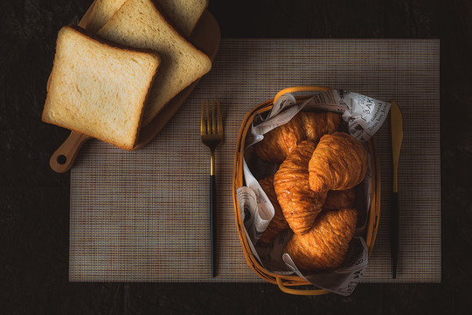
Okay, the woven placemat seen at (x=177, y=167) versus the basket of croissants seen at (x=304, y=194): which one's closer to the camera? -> The basket of croissants.
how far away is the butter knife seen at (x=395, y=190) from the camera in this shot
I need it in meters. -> Approx. 0.733 m.
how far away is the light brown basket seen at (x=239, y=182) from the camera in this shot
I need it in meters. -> Approx. 0.681 m.
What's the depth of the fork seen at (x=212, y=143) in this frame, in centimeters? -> Approx. 73.7 cm.
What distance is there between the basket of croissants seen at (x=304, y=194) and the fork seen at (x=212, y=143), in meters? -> Approx. 0.153 m.
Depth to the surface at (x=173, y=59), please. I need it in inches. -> Approx. 28.2 in.
